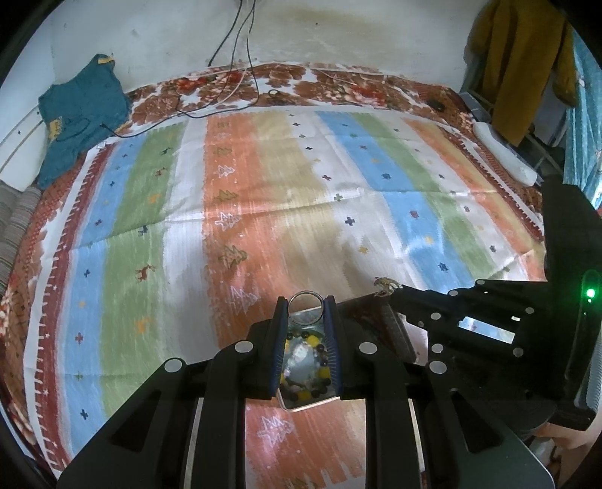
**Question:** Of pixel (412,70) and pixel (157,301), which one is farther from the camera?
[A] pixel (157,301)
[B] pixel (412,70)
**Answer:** B

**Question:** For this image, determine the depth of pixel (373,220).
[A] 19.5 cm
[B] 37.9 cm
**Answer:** B

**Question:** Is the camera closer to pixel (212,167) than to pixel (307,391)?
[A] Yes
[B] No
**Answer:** B

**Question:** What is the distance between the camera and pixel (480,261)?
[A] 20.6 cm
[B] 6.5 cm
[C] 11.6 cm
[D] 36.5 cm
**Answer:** D

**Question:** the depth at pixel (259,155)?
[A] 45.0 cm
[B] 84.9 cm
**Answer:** A

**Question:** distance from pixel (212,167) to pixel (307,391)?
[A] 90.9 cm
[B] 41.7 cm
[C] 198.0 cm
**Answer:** B

